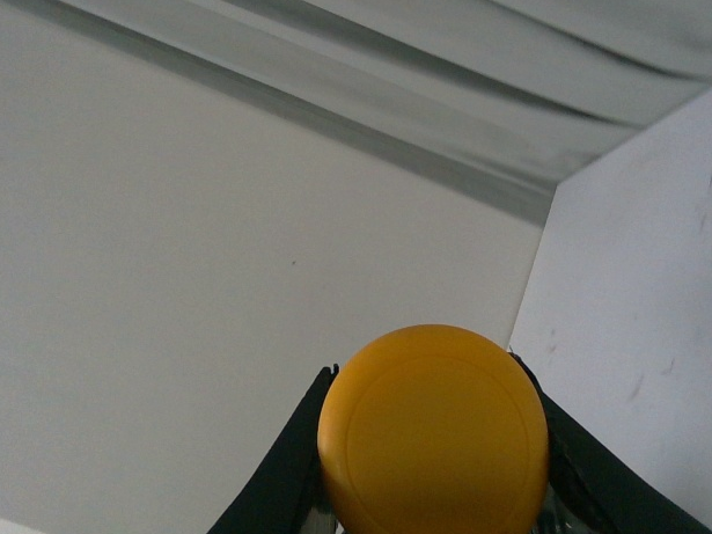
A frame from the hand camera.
pixel <102, 55> observed depth:
80.9 centimeters
pixel <653, 256> observed depth:
54.4 centimeters
pixel <494, 129> observed depth:
73.7 centimeters
